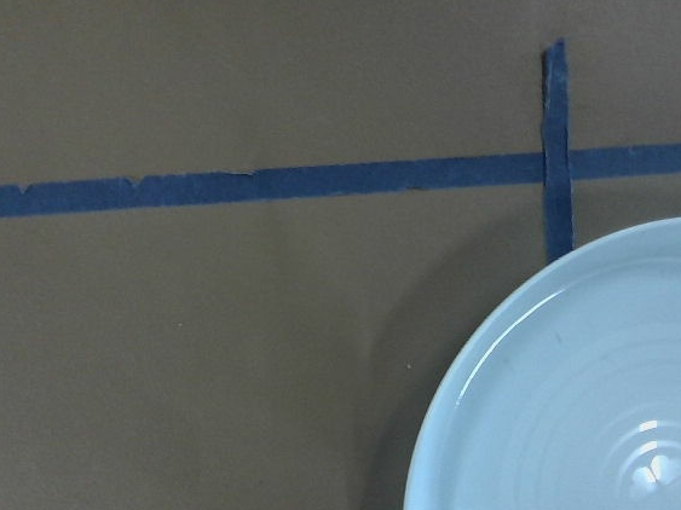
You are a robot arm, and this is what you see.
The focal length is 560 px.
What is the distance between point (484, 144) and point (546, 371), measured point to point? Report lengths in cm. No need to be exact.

about 8 centimeters

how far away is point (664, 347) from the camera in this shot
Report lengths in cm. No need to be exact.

about 18 centimeters

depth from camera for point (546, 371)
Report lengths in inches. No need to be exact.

about 7 inches

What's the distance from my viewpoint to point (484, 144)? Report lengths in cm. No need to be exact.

about 18 centimeters

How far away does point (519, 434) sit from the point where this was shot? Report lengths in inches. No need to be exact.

about 7 inches

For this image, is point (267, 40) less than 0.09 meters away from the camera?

nope

